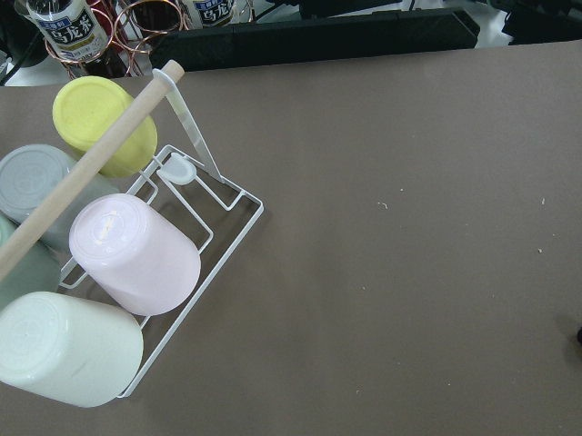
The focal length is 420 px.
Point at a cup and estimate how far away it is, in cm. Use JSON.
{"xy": [128, 247], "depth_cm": 27.1}
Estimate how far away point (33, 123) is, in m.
0.489
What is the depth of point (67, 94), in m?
0.305
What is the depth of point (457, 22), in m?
0.477
